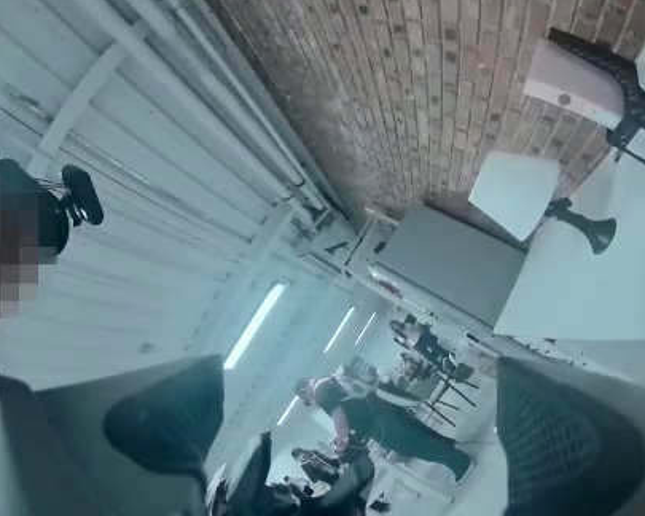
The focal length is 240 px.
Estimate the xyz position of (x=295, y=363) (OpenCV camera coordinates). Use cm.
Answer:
(-54.6, 203.9, 447.7)

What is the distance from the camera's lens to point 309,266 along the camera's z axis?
363.9 cm

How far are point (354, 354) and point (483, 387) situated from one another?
2332 millimetres

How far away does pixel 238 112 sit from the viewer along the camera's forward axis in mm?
1301

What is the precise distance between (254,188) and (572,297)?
231.0 cm

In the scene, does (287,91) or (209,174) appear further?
(209,174)

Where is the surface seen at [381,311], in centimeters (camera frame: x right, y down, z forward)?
(103.4, 95.9, 414.5)

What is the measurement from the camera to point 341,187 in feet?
7.488

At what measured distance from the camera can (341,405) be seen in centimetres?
169.9

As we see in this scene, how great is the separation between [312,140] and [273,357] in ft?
12.688

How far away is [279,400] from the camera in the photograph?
455.5 cm

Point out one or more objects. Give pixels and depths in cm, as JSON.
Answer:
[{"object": "lamp", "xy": [527, 195], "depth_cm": 39.4}]

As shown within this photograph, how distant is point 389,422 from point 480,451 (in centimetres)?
94.5

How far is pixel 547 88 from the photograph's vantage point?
0.899ft

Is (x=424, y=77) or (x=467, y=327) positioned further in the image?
(x=467, y=327)

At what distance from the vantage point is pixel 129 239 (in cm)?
153.3

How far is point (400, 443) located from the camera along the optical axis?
157.0cm
